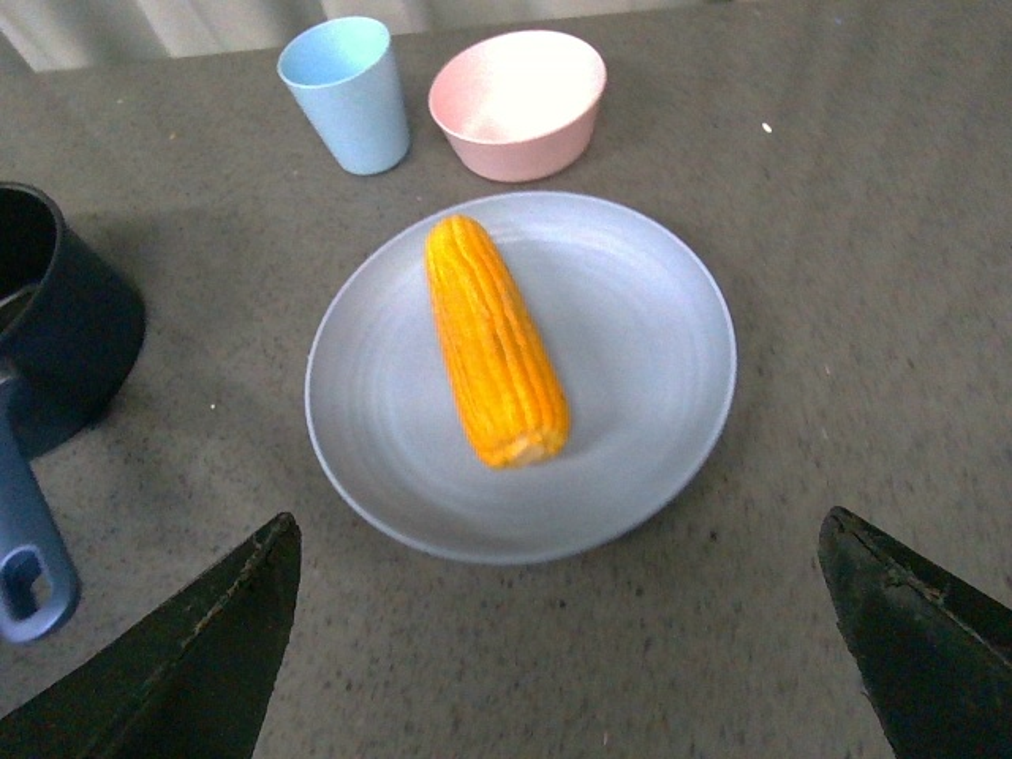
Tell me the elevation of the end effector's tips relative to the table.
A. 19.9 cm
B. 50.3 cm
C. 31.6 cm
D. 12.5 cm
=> A. 19.9 cm
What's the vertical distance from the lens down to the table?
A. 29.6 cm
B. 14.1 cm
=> A. 29.6 cm
